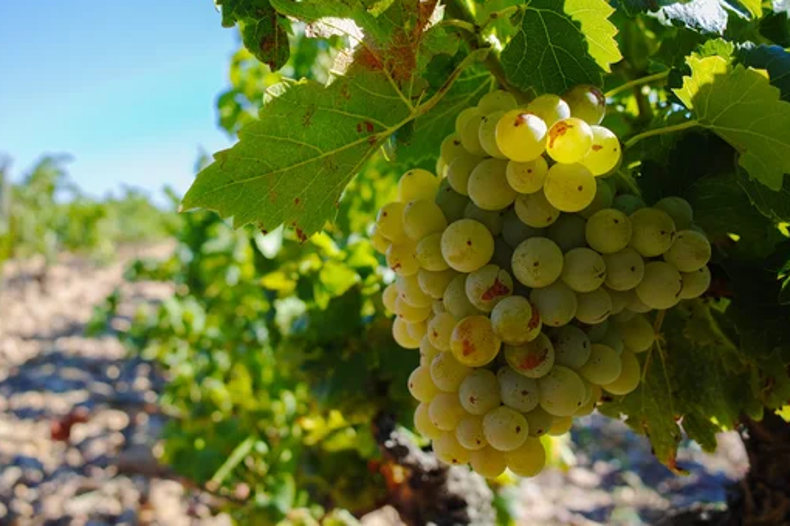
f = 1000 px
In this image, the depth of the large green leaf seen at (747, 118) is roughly 32 cm.
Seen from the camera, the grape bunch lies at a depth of 33 cm.
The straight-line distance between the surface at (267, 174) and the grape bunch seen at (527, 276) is 9 cm.
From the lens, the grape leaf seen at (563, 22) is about 33 cm away.
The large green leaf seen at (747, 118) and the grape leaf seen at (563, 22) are 7 cm apart.
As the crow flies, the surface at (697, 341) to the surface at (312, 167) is 18 cm.
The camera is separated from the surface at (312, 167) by 35 cm.
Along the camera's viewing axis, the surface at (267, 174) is 34 cm out.
